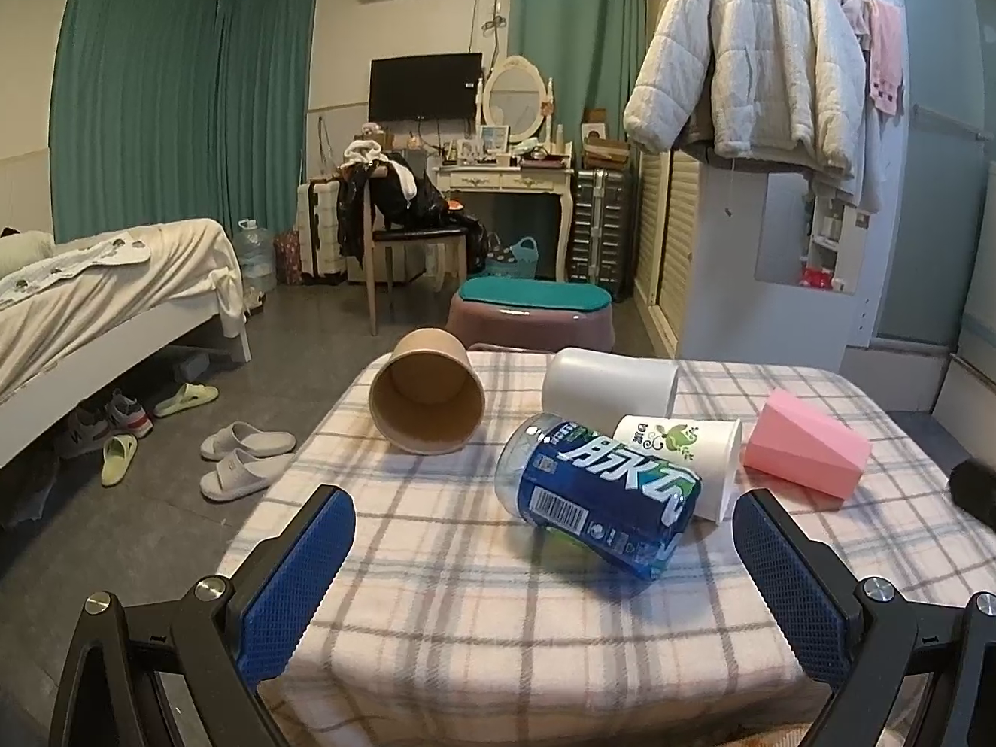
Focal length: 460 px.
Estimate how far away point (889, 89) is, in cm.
92.3
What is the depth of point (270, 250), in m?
2.498
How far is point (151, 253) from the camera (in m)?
1.043
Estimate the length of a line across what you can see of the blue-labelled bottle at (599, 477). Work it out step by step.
True size: about 6.1 cm
Opposite edges: (574, 539), (615, 440)
Size in pixels = sqrt((615 - 574)^2 + (539 - 440)^2) = 107 px
